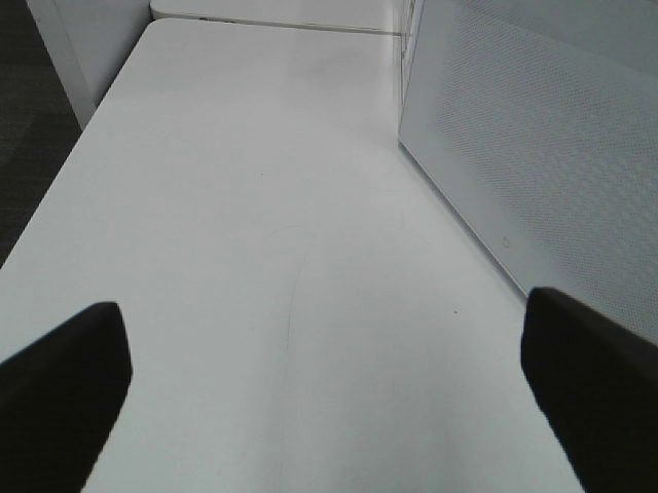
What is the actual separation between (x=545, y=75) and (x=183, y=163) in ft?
1.145

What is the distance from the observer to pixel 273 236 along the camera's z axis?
1.525ft

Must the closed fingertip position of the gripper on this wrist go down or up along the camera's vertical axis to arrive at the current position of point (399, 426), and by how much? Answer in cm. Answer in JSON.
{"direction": "down", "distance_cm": 11.0}

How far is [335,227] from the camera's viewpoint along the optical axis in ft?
1.559

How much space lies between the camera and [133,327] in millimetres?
398

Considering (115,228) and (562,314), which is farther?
(115,228)

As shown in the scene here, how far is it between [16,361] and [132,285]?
351 mm

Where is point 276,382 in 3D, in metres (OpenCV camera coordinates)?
(-0.037, 0.116, 0.373)

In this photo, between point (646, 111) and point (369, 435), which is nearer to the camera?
point (646, 111)

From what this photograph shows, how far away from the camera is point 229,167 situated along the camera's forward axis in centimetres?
52.3

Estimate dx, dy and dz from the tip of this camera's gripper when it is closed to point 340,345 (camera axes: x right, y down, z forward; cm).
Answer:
(1.1, 6.3, 27.3)

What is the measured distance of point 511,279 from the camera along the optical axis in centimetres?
44.5

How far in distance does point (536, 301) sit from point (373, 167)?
42.4cm

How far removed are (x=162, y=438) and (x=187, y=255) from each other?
0.511 feet

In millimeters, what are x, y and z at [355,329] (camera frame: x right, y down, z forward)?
(22, 84, 404)

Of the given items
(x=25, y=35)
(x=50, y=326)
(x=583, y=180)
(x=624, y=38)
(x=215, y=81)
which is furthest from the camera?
(x=25, y=35)

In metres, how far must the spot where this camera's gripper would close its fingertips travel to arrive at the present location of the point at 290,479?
0.250

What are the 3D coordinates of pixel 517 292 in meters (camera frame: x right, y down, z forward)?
(0.162, 0.058, 0.435)

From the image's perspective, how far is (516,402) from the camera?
1.216 ft

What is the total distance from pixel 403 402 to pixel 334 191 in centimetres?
21.8

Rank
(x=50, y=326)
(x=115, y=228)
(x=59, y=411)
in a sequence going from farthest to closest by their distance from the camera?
1. (x=115, y=228)
2. (x=50, y=326)
3. (x=59, y=411)

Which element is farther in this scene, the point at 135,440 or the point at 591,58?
the point at 135,440

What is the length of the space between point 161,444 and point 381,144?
0.362 meters

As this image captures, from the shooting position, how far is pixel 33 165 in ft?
4.850

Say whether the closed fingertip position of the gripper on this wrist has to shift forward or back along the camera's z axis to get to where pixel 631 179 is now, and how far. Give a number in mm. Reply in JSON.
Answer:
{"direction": "forward", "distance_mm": 175}

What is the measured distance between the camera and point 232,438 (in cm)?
34.6

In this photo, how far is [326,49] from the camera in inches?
26.80
